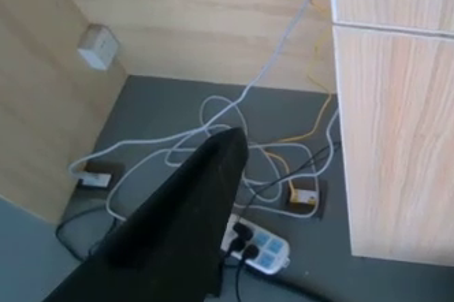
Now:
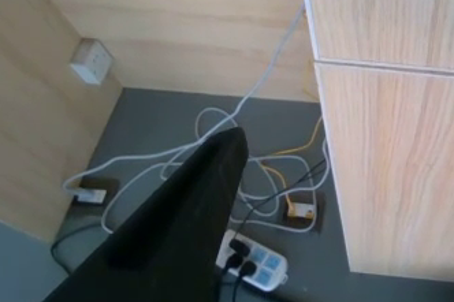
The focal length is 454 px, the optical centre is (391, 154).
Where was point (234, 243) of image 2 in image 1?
[238, 227]
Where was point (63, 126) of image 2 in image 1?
[70, 110]
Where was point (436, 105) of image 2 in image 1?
[446, 71]
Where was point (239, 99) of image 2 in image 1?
[243, 87]
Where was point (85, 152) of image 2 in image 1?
[91, 136]
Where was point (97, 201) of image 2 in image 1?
[102, 185]
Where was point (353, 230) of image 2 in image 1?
[358, 208]
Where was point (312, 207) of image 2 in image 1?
[314, 193]
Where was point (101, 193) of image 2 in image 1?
[106, 177]
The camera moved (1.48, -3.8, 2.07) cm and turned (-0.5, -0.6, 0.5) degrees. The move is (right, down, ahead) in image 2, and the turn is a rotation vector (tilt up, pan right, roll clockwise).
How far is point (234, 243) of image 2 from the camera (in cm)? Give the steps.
In image 1: (238, 227)
Lens distortion: small
Without the rotation = (238, 227) rotated by (0.5, 0.6, -0.5) degrees = (244, 224)
Parallax in y = 224 - 243 = -19 px
Pixels from centre = 224 - 154 = 70 px
Depth = (focal length * move down - pixels from centre * move ahead) / parallax = (454 * (-3.8) - 70 * 2.07) / (-19) = (-1725.2 - 144.9) / (-19) = -1870.1 / (-19) = 98.4 cm
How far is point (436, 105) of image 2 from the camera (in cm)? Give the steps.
In image 1: (446, 71)
Lens distortion: small
Without the rotation = (446, 71) rotated by (0.5, 0.6, -0.5) degrees = (450, 66)
Parallax in y = 66 - 105 = -39 px
Pixels from centre = 66 - 154 = -88 px
Depth = (focal length * move down - pixels from centre * move ahead) / parallax = (454 * (-3.8) - (-88) * 2.07) / (-39) = (-1725.2 - (-182.16)) / (-39) = -1543.04 / (-39) = 39.6 cm
